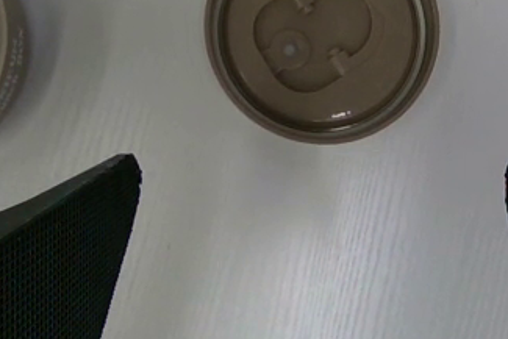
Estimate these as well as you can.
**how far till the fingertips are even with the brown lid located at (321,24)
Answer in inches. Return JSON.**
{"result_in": 5.6}

